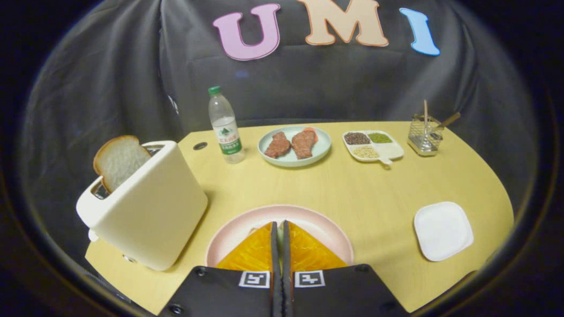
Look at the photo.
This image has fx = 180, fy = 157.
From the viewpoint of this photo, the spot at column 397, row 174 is 352 mm away.
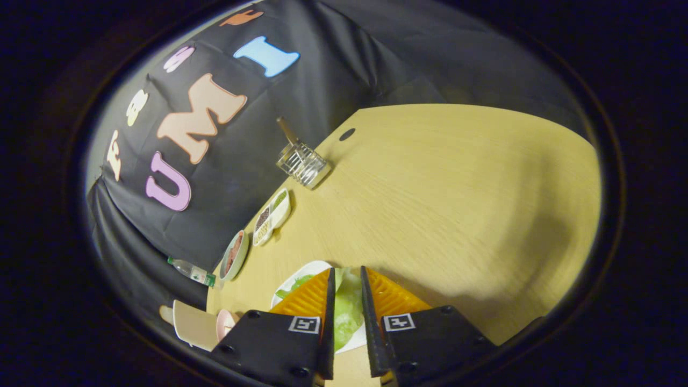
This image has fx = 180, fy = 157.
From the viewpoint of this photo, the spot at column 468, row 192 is 134 mm away.
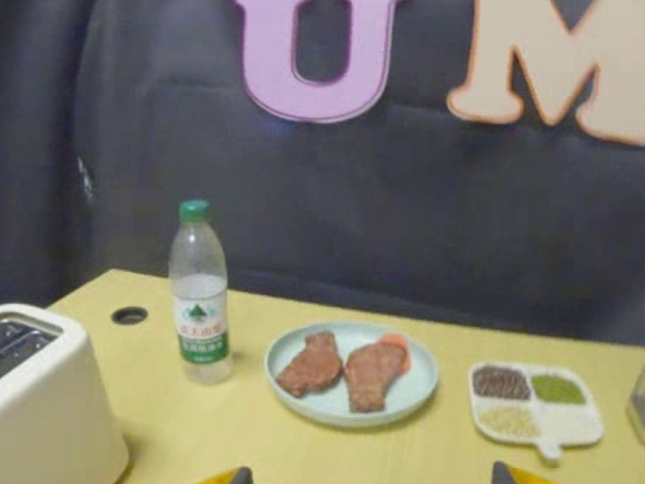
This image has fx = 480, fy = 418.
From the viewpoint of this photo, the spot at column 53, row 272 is 871 mm away.
